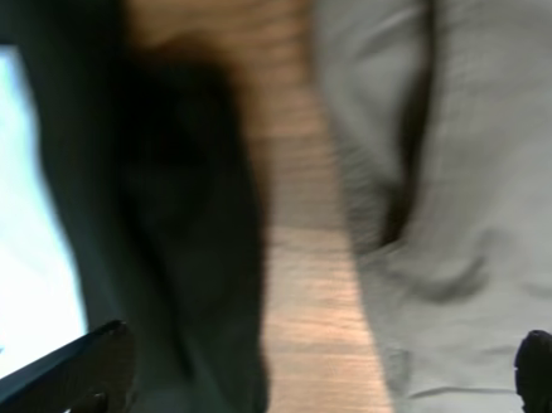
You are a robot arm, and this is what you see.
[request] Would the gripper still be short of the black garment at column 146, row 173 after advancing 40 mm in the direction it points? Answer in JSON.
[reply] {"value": true}
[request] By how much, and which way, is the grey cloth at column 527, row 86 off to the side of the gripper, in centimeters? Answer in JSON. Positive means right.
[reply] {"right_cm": 7.6}
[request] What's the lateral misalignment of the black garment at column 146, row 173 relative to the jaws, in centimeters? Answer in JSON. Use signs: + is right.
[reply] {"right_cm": -6.5}
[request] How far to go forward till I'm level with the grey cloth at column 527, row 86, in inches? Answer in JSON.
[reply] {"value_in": 3.4}
